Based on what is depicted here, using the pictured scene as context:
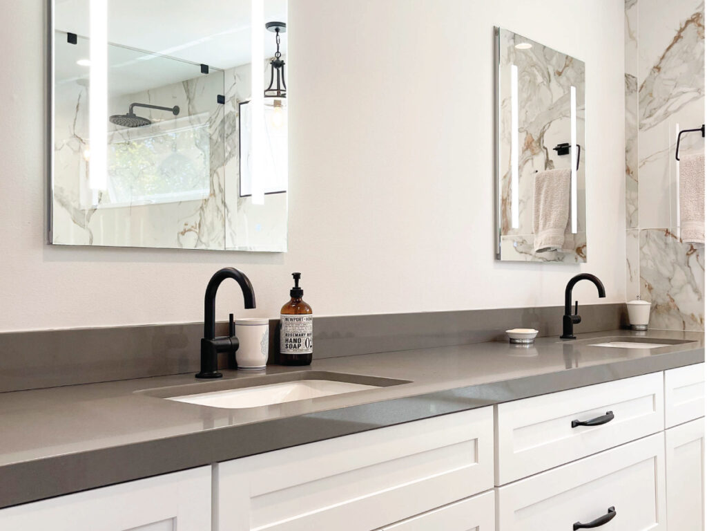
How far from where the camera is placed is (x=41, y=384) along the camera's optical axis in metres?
1.23

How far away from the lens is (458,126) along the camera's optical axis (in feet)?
7.29

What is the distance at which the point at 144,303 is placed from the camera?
1421mm

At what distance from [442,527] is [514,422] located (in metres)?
0.28

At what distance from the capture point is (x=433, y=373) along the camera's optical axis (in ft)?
4.77

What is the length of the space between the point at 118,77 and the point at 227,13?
0.35m

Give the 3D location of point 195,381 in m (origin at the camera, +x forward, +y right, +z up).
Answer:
(1.33, -0.31, -0.23)

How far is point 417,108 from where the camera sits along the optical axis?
208 centimetres

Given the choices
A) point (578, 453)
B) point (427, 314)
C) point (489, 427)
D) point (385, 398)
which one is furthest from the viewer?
point (427, 314)

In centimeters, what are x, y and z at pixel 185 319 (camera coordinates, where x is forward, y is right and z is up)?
(149, -37, -12)

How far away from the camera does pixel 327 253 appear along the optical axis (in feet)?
5.91

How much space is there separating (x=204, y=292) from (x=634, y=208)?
7.20ft

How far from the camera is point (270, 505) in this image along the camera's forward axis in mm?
956

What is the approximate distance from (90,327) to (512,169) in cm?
160

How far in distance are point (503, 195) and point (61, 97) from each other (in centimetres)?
153

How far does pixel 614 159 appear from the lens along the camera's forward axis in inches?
118

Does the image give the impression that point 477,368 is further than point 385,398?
Yes

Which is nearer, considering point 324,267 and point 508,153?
point 324,267

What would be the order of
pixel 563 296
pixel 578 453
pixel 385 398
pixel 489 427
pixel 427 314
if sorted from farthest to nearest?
pixel 563 296 > pixel 427 314 > pixel 578 453 > pixel 489 427 > pixel 385 398

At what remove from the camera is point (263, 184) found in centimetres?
164

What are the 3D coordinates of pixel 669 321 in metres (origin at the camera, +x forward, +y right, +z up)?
(2.91, 1.34, -0.24)

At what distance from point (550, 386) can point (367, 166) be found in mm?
791
